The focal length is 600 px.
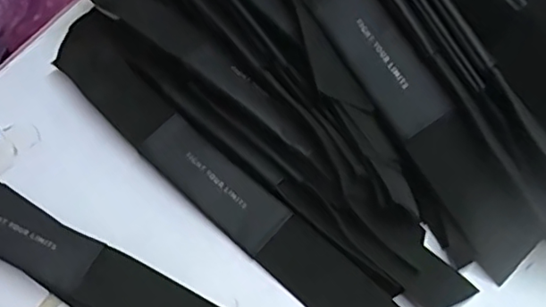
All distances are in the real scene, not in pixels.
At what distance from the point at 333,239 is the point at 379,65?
0.362 feet

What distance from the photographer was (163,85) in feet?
1.313

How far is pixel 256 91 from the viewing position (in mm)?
389

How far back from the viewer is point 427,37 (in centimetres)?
36.7

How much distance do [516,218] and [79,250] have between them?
26.7 centimetres

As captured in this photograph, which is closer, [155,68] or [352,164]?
[352,164]

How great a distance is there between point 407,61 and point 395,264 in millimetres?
123

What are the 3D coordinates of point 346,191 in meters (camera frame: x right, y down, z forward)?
(0.044, 0.023, 0.359)

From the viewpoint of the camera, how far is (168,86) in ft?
1.308

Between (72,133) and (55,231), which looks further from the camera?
(72,133)

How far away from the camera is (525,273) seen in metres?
0.376

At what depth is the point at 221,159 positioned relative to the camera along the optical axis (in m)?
0.386

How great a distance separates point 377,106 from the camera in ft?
1.218

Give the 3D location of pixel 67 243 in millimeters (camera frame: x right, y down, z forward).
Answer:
(-125, 55, 353)

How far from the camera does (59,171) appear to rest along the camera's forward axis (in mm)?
397

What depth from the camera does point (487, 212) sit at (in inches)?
14.75

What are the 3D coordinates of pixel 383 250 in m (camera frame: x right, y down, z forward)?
(0.066, 0.058, 0.359)

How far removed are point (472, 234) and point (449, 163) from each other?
0.047 m

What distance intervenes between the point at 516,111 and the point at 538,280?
0.349 ft

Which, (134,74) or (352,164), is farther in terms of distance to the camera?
(134,74)

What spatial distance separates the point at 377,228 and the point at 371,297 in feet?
0.137
